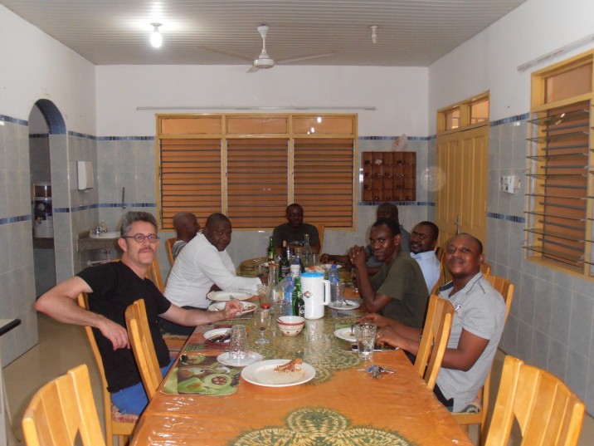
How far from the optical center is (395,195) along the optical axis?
6.99m

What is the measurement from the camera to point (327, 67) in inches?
273

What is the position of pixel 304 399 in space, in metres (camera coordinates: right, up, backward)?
(0.02, -0.59, -1.81)

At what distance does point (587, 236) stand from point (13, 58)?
15.9 feet

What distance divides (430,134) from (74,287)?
5483 millimetres

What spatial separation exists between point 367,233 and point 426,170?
1101 mm

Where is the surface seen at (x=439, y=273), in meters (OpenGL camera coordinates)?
(1.04, -0.37, -3.99)

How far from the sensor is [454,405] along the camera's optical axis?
2.47 meters

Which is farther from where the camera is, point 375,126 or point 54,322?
point 375,126

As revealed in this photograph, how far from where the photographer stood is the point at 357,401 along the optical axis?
1.79 metres

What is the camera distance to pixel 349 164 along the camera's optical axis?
709 centimetres

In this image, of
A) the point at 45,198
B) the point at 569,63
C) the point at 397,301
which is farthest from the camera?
the point at 45,198

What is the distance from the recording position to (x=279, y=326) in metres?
2.63

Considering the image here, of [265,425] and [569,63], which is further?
[569,63]

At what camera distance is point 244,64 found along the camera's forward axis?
684 centimetres

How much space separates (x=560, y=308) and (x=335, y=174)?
3.65 metres

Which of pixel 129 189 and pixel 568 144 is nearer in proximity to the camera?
pixel 568 144

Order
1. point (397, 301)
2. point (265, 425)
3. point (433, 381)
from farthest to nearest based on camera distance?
point (397, 301)
point (433, 381)
point (265, 425)

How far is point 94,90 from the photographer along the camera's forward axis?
22.4ft

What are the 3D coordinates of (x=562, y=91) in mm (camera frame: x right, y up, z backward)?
(2015, 993, -4129)

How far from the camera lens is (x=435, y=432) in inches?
62.6

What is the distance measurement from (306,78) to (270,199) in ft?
5.29

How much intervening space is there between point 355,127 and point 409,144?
729mm
